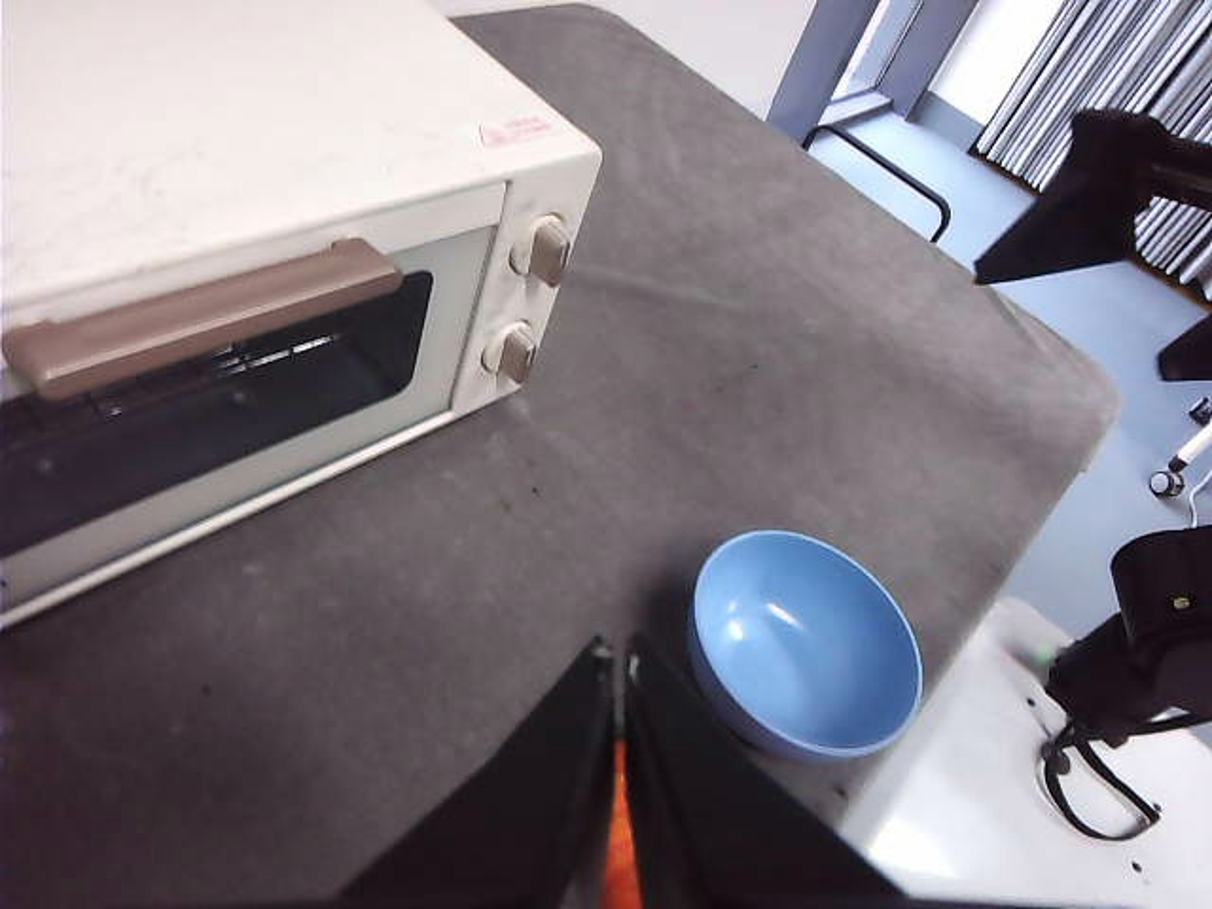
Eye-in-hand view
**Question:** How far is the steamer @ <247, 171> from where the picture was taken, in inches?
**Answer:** I'd say 13.2 inches.

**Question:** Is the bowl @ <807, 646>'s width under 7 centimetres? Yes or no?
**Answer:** no

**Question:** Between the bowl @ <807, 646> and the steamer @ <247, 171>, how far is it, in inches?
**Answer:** 15.4 inches or so.

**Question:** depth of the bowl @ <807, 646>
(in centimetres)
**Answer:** About 52.3 centimetres.

